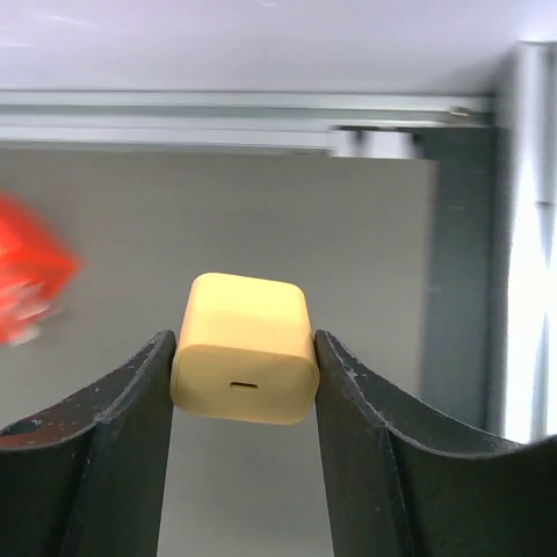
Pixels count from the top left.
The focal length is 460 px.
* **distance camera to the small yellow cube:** 14.0 cm
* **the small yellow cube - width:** 3.9 cm
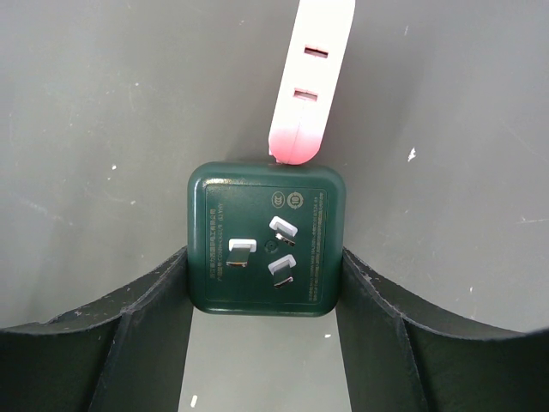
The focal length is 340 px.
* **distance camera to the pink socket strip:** 10.3 cm
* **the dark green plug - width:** 5.5 cm
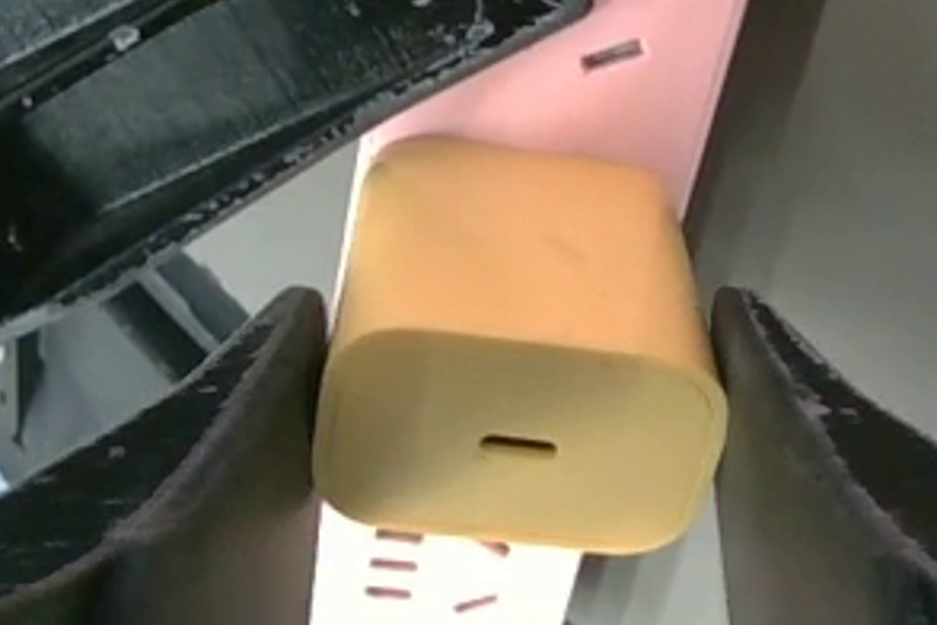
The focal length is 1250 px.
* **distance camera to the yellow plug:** 12.6 cm
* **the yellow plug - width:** 3.9 cm
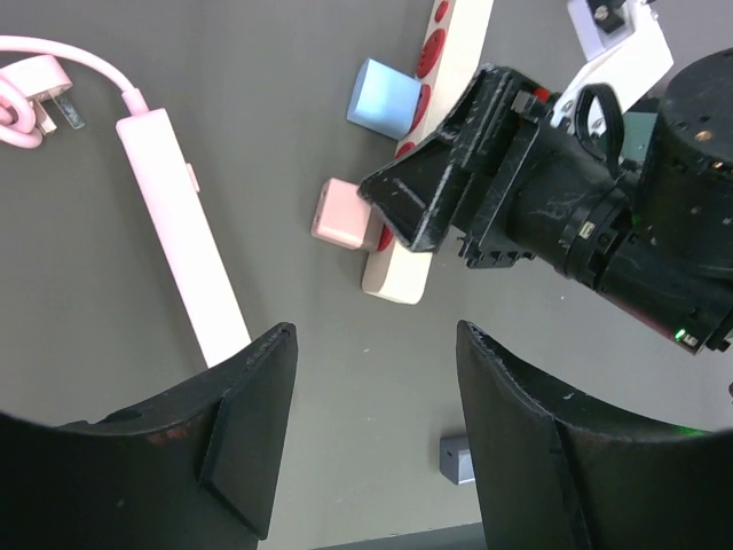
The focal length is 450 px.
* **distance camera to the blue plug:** 31.1 cm
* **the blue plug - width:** 4.6 cm
